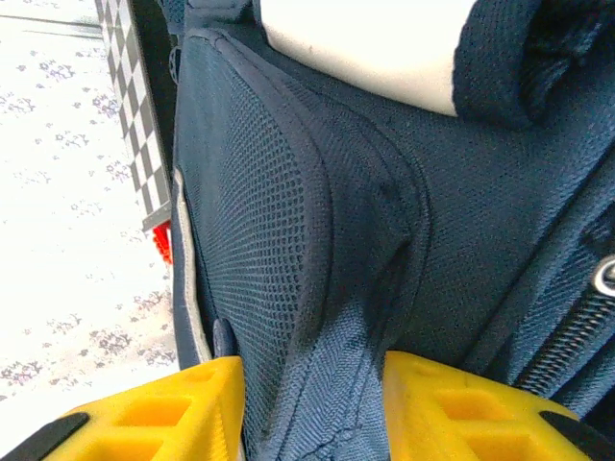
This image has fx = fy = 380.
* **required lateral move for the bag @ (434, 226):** Right
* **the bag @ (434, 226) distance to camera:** 7.4 cm
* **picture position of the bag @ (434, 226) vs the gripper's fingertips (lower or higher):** Higher
